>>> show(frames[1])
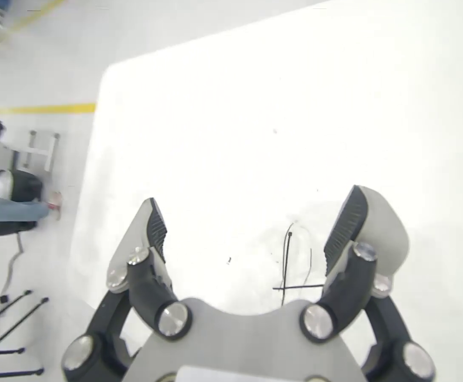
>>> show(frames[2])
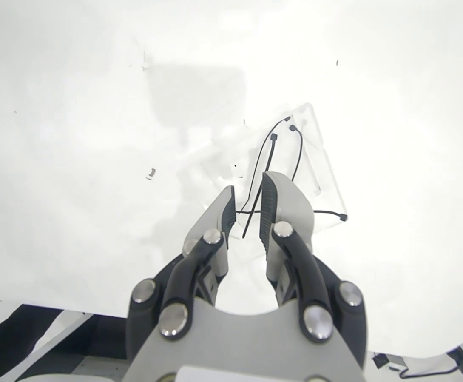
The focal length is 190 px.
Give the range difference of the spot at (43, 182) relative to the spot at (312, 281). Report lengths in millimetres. 107 millimetres.
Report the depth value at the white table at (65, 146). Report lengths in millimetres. 159 millimetres.
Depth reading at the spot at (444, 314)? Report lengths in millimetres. 246 millimetres.
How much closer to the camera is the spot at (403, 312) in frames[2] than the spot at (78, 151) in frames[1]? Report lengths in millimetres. 1817 millimetres.
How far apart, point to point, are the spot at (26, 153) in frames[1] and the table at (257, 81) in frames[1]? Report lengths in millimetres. 3521 millimetres.
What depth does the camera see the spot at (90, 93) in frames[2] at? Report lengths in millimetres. 142 millimetres.
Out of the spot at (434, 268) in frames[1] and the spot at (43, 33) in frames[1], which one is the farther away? The spot at (43, 33) in frames[1].
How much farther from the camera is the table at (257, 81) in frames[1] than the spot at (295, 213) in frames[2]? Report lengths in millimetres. 201 millimetres.
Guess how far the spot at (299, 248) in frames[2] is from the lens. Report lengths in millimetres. 77 millimetres.
